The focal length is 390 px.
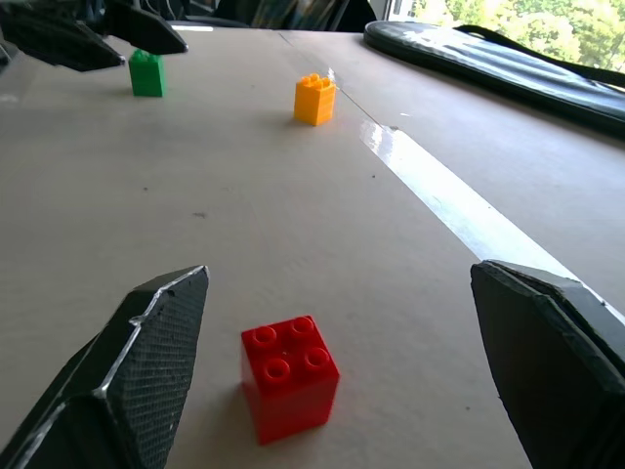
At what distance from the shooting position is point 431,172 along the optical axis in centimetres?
34.0

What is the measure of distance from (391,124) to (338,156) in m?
0.101

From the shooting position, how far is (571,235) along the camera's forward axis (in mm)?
285

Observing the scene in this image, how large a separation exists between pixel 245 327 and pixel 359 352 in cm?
5.9

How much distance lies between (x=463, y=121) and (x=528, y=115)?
0.105 m

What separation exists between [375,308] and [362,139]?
0.210m

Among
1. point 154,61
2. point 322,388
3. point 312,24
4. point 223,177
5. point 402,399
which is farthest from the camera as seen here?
point 312,24

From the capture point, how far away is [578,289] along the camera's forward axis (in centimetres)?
7.1

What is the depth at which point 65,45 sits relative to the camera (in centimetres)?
24.1

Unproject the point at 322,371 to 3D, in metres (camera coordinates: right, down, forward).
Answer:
(0.006, 0.050, 0.139)

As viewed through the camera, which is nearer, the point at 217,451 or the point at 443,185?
the point at 217,451

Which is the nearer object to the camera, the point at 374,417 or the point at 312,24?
the point at 374,417

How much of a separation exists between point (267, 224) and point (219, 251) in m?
0.040

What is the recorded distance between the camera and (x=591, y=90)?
1.556 ft

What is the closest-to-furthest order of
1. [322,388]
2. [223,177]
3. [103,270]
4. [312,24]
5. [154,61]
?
[322,388], [103,270], [223,177], [154,61], [312,24]

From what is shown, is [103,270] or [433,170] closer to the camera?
[103,270]

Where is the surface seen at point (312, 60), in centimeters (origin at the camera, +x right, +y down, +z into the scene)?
(0.8, -25.0, 55.7)

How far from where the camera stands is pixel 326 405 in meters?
0.151

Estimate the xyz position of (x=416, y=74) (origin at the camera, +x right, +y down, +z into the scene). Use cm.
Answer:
(15.8, -23.0, 55.8)

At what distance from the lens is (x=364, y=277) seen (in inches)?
9.19

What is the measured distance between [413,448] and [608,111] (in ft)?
1.522

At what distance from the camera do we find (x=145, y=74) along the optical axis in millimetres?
381

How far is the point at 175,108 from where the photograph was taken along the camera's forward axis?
1.230 feet
